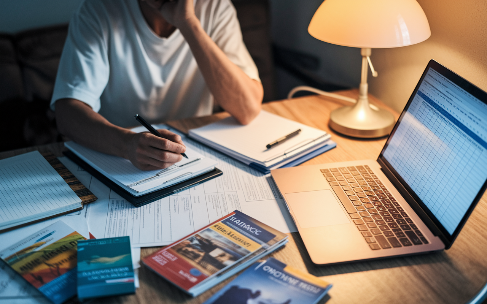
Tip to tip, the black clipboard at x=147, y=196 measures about eleven inches.
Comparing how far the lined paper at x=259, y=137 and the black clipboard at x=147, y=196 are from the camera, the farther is the lined paper.
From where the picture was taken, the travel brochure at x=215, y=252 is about twenty-nine inches away.
